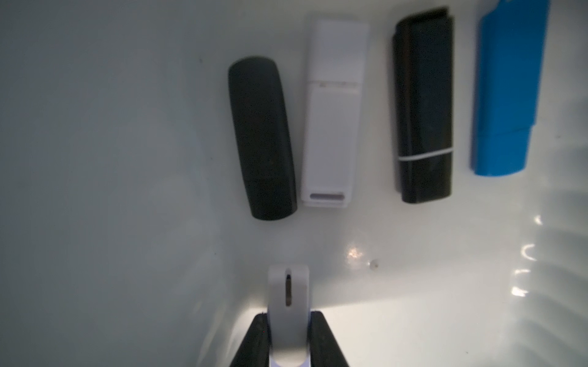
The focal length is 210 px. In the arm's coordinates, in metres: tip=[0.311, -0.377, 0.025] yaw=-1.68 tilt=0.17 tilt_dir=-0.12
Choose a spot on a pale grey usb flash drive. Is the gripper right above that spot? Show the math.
Pale grey usb flash drive: pixel (287, 295)
Going straight down, the gripper lands at: (291, 307)
Gap right in the picture ~ -0.002 m
Gap up in the picture ~ 0.015 m
Picture right, in the arm's axes = (cos(yaw), sin(yaw)) = (cos(-1.68), sin(-1.68)) = (-0.109, -0.994)
Picture up, in the arm's axes = (-sin(yaw), cos(yaw)) = (0.994, -0.109)
Move = gap right * picture right + gap up * picture up = -0.002 * (-0.109, -0.994) + 0.015 * (0.994, -0.109) = (0.015, 0.000) m
Goal = tip + move = (0.311, -0.377) + (0.015, 0.000) = (0.326, -0.377) m
Length of the move = sqrt(0.015**2 + 0.000**2) = 0.015 m
Lined up (within 0.02 m)? 0.015 < 0.02, so yes
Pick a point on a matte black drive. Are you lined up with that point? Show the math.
Matte black drive: pixel (261, 139)
Going straight down, the gripper lands at: (291, 307)
Gap right in the picture ~ -0.011 m
Gap up in the picture ~ 0.070 m
Picture right, in the arm's axes = (cos(yaw), sin(yaw)) = (cos(-1.68), sin(-1.68)) = (-0.109, -0.994)
Picture up, in the arm's axes = (-sin(yaw), cos(yaw)) = (0.994, -0.109)
Move = gap right * picture right + gap up * picture up = -0.011 * (-0.109, -0.994) + 0.070 * (0.994, -0.109) = (0.071, 0.003) m
Goal = tip + move = (0.311, -0.377) + (0.071, 0.003) = (0.382, -0.374) m
Length of the move = sqrt(0.071**2 + 0.003**2) = 0.071 m
Lined up (within 0.02 m)? 0.071 >= 0.02, so no
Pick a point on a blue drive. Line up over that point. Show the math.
Blue drive: pixel (505, 88)
Going straight down, the gripper lands at: (291, 307)
Gap right in the picture ~ 0.073 m
Gap up in the picture ~ 0.086 m
Picture right, in the arm's axes = (cos(yaw), sin(yaw)) = (cos(-1.68), sin(-1.68)) = (-0.109, -0.994)
Picture up, in the arm's axes = (-sin(yaw), cos(yaw)) = (0.994, -0.109)
Move = gap right * picture right + gap up * picture up = 0.073 * (-0.109, -0.994) + 0.086 * (0.994, -0.109) = (0.078, -0.082) m
Goal = tip + move = (0.311, -0.377) + (0.078, -0.082) = (0.389, -0.459) m
Length of the move = sqrt(0.078**2 + (-0.082)**2) = 0.113 m
Lined up already (within 0.02 m)? 0.113 >= 0.02, so no
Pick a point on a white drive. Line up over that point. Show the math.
White drive: pixel (330, 114)
Going straight down, the gripper lands at: (291, 307)
Gap right in the picture ~ 0.014 m
Gap up in the picture ~ 0.078 m
Picture right, in the arm's axes = (cos(yaw), sin(yaw)) = (cos(-1.68), sin(-1.68)) = (-0.109, -0.994)
Picture up, in the arm's axes = (-sin(yaw), cos(yaw)) = (0.994, -0.109)
Move = gap right * picture right + gap up * picture up = 0.014 * (-0.109, -0.994) + 0.078 * (0.994, -0.109) = (0.076, -0.022) m
Goal = tip + move = (0.311, -0.377) + (0.076, -0.022) = (0.387, -0.399) m
Length of the move = sqrt(0.076**2 + (-0.022)**2) = 0.079 m
Lined up already (within 0.02 m)? 0.079 >= 0.02, so no
